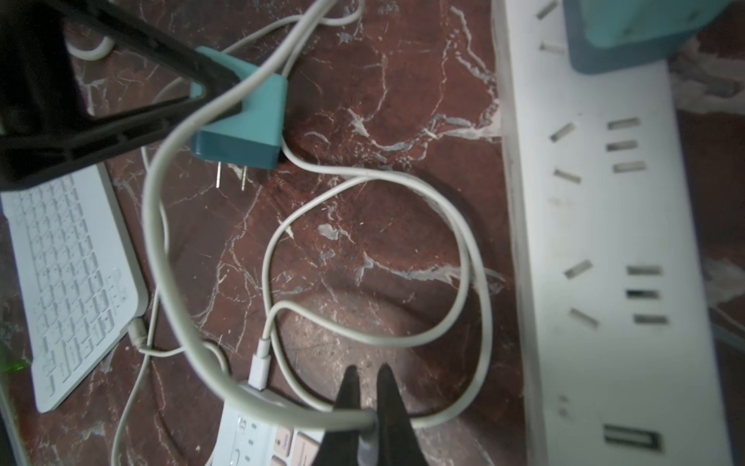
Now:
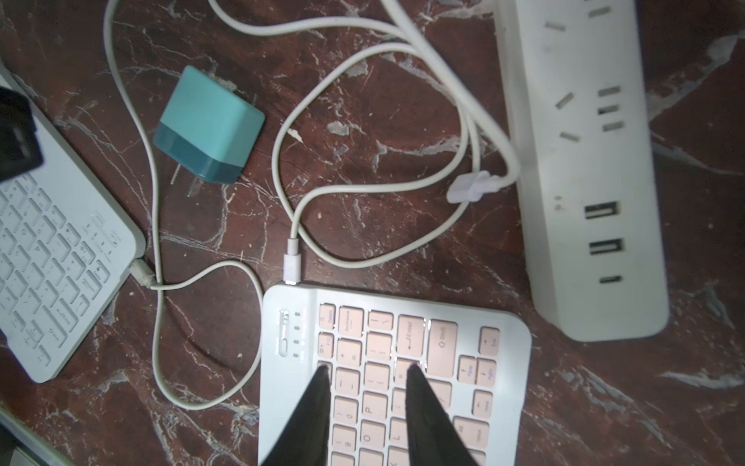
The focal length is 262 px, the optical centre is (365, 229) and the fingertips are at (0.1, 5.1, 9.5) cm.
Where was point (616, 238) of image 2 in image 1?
out of view
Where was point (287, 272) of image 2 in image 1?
[253, 375]
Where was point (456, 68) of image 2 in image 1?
[458, 194]
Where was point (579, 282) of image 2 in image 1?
out of view
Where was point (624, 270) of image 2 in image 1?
out of view
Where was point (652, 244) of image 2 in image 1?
out of view
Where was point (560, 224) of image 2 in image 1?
[565, 436]
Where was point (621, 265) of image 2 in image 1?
out of view
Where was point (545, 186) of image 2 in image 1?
[546, 381]
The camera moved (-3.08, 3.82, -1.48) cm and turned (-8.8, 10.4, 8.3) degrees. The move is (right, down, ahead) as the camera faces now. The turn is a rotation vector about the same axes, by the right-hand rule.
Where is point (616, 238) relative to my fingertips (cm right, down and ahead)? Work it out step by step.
In image 1: out of view, so can't triangulate
Depth by eye ~ 10.5 cm
Right of the camera = (x - centre x) * depth / focal length = (616 - 365) * 10.5 / 262 = 10.1 cm
Down from the camera = (y - centre y) * depth / focal length = (238 - 229) * 10.5 / 262 = 0.4 cm
Offset = (right, down, depth) - fingertips = (10.1, 0.4, 10.5) - (0.1, 5.1, 9.5) = (10.0, -4.7, 1.0) cm
Between the fingers? no
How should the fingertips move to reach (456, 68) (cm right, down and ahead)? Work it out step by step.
In image 1: (458, 194)
Lens distortion: small, but non-square pixels can throw off triangulation
Depth by eye ~ 13.4 cm
Right of the camera ~ 4.6 cm
Down from the camera ~ -7.7 cm
Offset = (right, down, depth) - fingertips = (4.6, -7.7, 13.4) - (0.1, 5.1, 9.5) = (4.5, -12.8, 3.9) cm
Between the fingers? no
